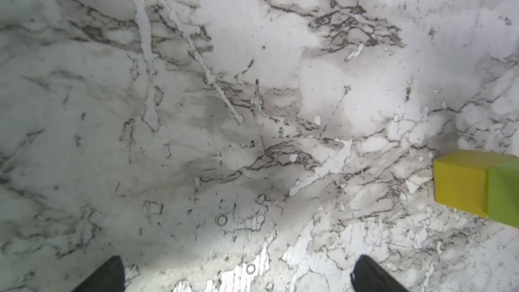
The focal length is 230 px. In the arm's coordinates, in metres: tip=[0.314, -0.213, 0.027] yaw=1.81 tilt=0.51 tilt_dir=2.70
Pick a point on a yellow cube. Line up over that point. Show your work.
Yellow cube: at (459, 169)
Where the gripper would land: (219, 243)
Gap right in the picture: about 0.150 m
Gap up in the picture: about 0.027 m
Picture right, in the arm's axes = (cos(yaw), sin(yaw)) = (cos(1.81), sin(1.81)) = (-0.237, 0.972)
Picture up, in the arm's axes = (-sin(yaw), cos(yaw)) = (-0.972, -0.237)
Move = gap right * picture right + gap up * picture up = 0.150 * (-0.237, 0.972) + 0.027 * (-0.972, -0.237) = (-0.062, 0.139) m
Goal = tip + move = (0.314, -0.213) + (-0.062, 0.139) = (0.252, -0.074) m
Length of the move = sqrt((-0.062)^2 + 0.139^2) = 0.152 m
Lined up before moving (within 0.02 m)? 0.152 >= 0.02, so no
